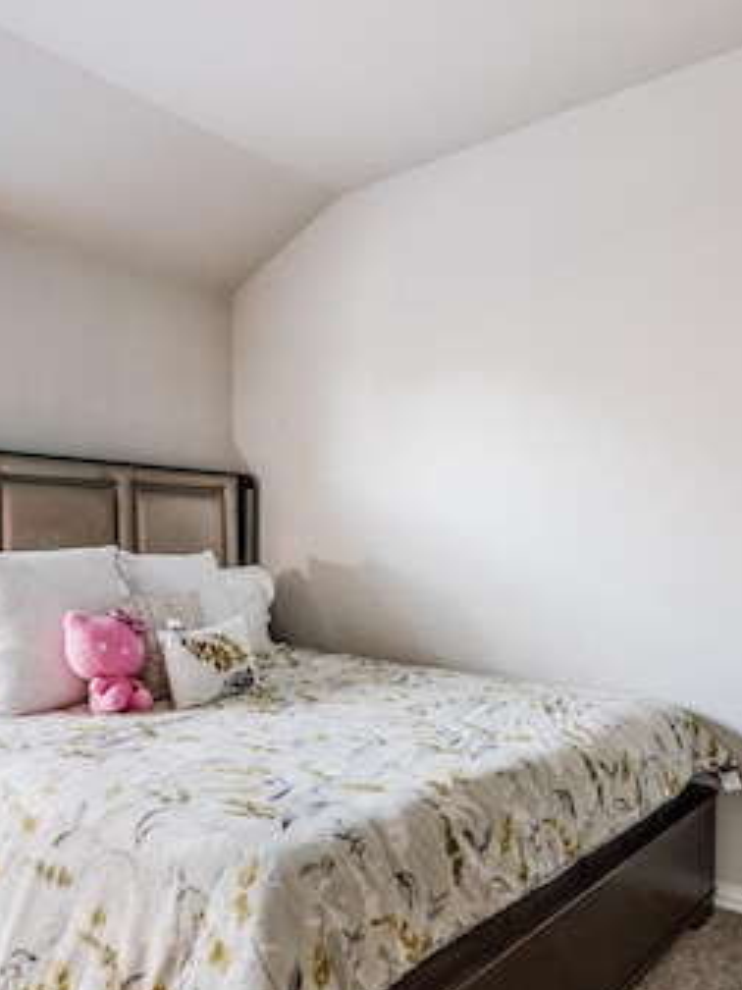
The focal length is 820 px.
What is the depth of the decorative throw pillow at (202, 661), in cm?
241.1
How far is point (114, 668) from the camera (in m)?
2.301
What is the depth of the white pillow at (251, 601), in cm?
334.3
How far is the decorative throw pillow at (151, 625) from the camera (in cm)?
256.1
